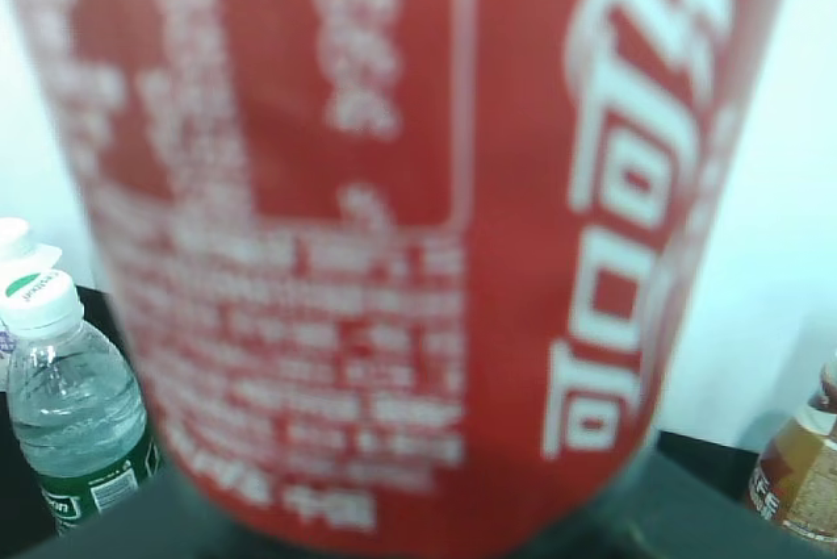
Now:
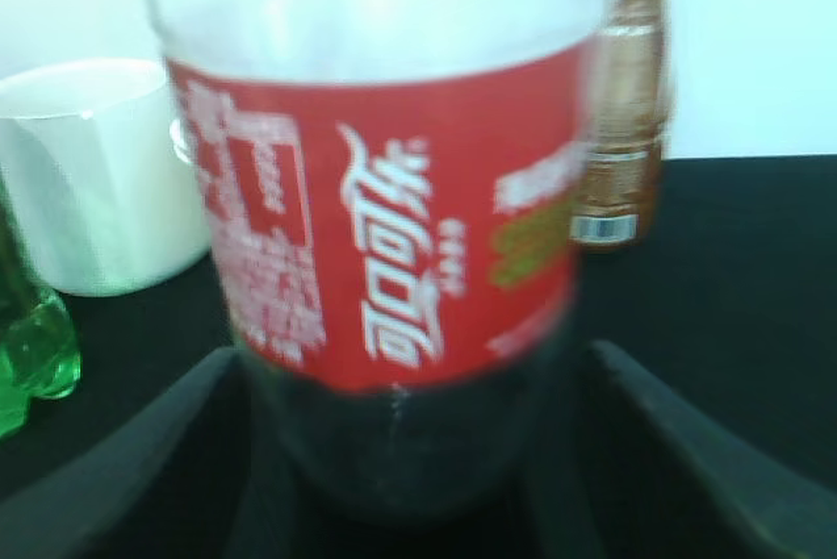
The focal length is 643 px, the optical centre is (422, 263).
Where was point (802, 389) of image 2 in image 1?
out of view
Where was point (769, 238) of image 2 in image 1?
out of view
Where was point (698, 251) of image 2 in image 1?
out of view
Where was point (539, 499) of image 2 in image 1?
out of view
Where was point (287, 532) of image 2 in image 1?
out of view
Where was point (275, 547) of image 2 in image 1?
out of view
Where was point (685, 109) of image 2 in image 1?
out of view
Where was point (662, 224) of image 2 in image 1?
out of view
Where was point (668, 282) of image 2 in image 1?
out of view
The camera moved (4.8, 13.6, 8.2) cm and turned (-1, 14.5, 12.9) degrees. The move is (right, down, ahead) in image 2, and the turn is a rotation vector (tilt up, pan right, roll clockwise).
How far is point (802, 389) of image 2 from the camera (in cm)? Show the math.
Same point in image 1: out of view, so can't triangulate
Depth ≈ 22.5 cm
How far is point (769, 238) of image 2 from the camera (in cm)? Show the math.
Same point in image 1: out of view, so can't triangulate
Depth ≈ 30.2 cm
